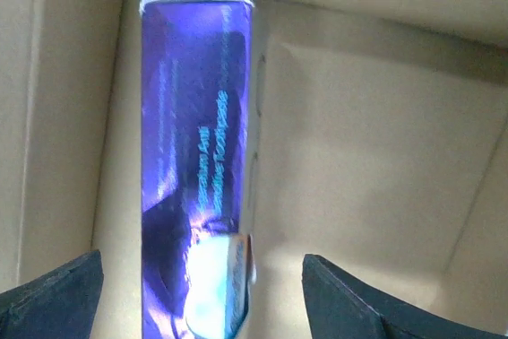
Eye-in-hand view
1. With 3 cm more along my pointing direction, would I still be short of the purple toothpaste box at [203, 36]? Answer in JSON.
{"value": true}
